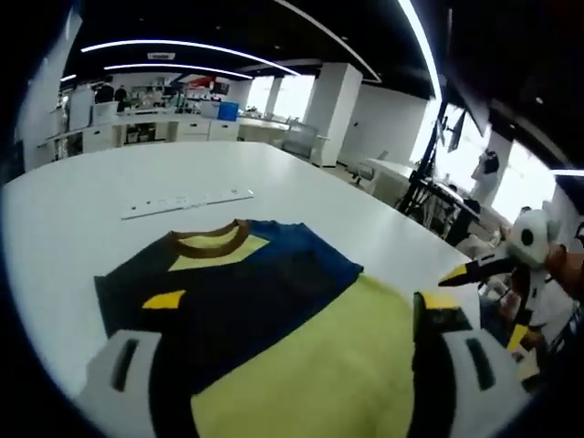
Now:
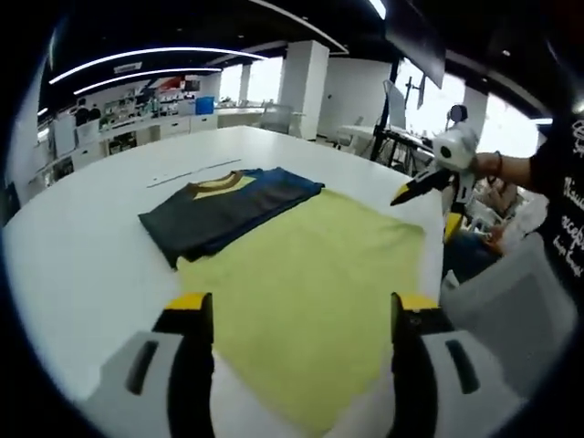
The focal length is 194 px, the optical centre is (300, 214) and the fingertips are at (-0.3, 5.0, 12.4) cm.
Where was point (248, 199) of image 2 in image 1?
[252, 285]
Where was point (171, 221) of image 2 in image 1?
[128, 308]
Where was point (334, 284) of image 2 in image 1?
out of view
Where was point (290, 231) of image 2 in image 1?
[310, 354]
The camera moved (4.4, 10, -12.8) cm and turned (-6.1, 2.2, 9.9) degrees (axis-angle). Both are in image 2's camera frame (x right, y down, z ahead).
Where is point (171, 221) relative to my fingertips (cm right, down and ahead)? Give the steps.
Match in image 1: (128, 308)
Lens distortion: too large to triangulate
Depth by eye ≈ 25.4 cm
Right of the camera ≈ -20.3 cm
Down from the camera ≈ 1.0 cm
Offset = (right, down, depth) - fingertips = (-20.3, 1.0, 25.4) - (-0.3, 5.0, 12.4) = (-20.0, -4.0, 13.0) cm
Between the fingers? no
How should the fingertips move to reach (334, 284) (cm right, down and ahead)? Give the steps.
Match in image 1: out of view, so can't triangulate
Depth by eye ≈ 21.6 cm
Right of the camera ≈ 4.0 cm
Down from the camera ≈ 8.2 cm
Offset = (right, down, depth) - fingertips = (4.0, 8.2, 21.6) - (-0.3, 5.0, 12.4) = (4.3, 3.2, 9.2) cm
Between the fingers? no
